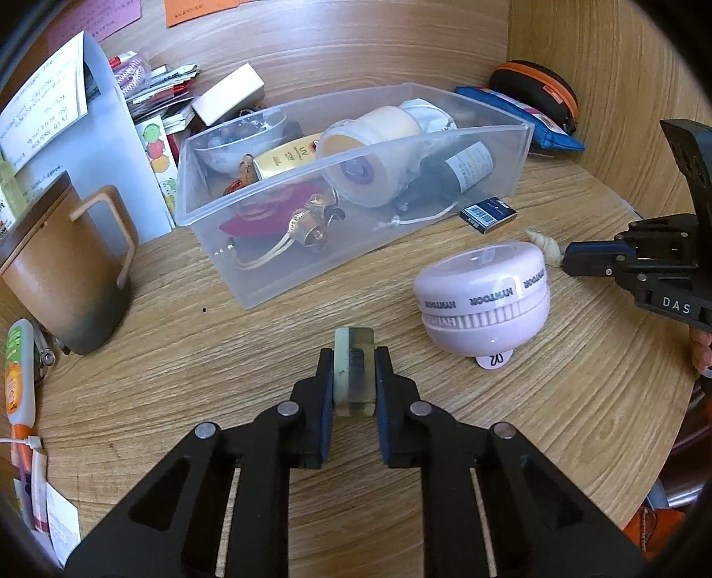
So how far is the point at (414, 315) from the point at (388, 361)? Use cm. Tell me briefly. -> About 4.7 cm, straight-line.
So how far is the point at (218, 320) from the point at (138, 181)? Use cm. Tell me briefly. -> About 16.1 cm, straight-line.
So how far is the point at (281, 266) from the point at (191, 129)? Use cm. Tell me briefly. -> About 21.6 cm, straight-line.
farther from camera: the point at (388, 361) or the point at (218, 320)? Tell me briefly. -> Looks like the point at (218, 320).
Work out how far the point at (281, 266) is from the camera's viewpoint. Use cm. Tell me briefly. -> 14.5 cm or so.
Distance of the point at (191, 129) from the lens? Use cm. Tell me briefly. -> Around 21.3 cm.
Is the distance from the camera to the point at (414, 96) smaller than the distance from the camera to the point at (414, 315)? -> No.
